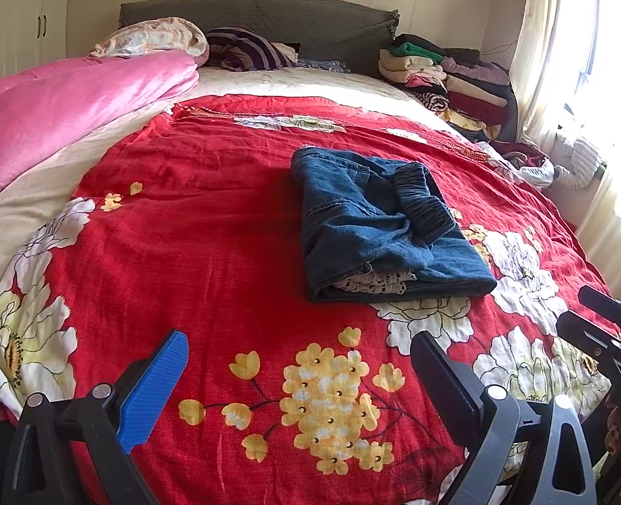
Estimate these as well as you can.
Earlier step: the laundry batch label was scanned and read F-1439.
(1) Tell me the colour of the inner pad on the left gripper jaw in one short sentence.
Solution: The pad on the left gripper jaw is blue.
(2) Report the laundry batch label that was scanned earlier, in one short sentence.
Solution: The scanned laundry batch label was F-1439.
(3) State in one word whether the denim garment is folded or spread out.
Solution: Folded
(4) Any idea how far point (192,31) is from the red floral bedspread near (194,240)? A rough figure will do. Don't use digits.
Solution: one thousand three hundred eighty-six millimetres
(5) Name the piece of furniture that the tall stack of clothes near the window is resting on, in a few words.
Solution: On the bed
